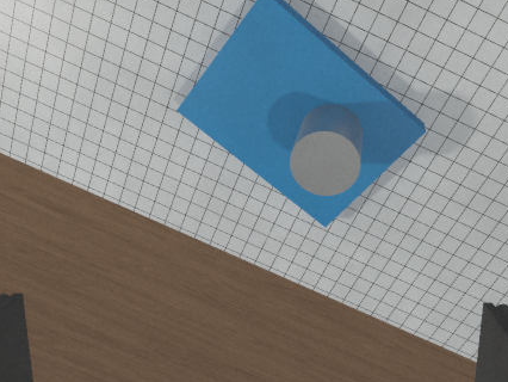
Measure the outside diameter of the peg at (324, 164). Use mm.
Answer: 52
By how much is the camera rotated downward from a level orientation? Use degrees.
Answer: 60
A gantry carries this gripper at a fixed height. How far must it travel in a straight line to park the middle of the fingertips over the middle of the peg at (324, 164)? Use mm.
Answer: 84
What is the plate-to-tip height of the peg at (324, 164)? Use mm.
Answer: 62
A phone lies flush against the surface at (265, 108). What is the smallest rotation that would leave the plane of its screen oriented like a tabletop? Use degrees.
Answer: 0
